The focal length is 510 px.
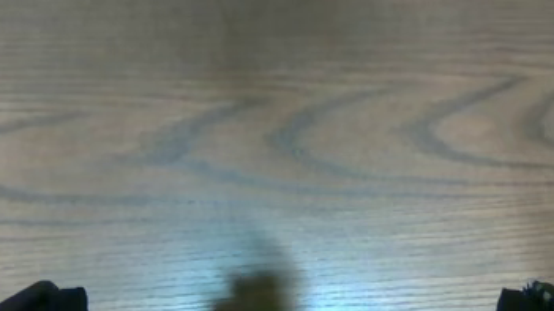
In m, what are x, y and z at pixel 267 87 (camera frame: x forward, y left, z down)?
(0.412, 0.007, -0.055)

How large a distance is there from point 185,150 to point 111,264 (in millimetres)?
103

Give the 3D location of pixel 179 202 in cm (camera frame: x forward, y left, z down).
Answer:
(40.5, 7.6, 3.6)

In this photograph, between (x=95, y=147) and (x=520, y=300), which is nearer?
(x=520, y=300)

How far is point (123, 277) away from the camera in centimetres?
40.2

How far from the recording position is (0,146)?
40.5 cm

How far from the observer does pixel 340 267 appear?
1.330ft

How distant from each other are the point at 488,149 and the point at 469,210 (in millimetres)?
53

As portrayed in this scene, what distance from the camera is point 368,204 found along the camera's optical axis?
16.08 inches

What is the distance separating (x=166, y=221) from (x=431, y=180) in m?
0.21

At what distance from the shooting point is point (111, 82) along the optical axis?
1.342 feet

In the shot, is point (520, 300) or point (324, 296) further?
point (324, 296)

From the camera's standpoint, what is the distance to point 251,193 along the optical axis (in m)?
0.41

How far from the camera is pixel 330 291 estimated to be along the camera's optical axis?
404mm

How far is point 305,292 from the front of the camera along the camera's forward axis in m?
0.40

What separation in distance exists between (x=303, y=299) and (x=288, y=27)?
0.710 feet

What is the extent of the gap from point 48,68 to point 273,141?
188mm

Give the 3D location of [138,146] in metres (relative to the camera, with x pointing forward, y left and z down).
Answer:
(0.407, 0.109, -0.008)

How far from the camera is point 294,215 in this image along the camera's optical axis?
1.335ft

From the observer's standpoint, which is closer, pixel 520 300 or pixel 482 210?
pixel 520 300

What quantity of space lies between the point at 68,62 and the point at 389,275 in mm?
304
